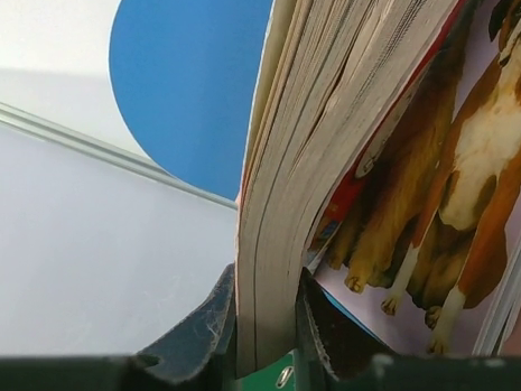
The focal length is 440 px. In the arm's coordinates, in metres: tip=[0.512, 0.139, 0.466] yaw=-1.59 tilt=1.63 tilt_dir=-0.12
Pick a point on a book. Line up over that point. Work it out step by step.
Book: pixel (438, 85)
Spot straight below the gripper: (355, 305)
Offset right in the picture ≈ 0.067 m
Offset up in the picture ≈ 0.053 m
Picture right, in the arm's axes = (cos(yaw), sin(yaw)) = (cos(-1.59), sin(-1.59)) = (-0.019, -1.000)
Picture up, in the arm's axes = (-sin(yaw), cos(yaw)) = (1.000, -0.019)
Move = offset right · picture right + offset up · picture up = 0.067 · (-0.019, -1.000) + 0.053 · (1.000, -0.019) = (0.052, -0.068) m
New position = tip + move = (0.512, 0.139) + (0.052, -0.068) = (0.564, 0.071) m
Length of the move = √(0.052² + (-0.068)²) = 0.086 m
Lined up already (within 0.02 m)? 0.086 ≥ 0.02, so no
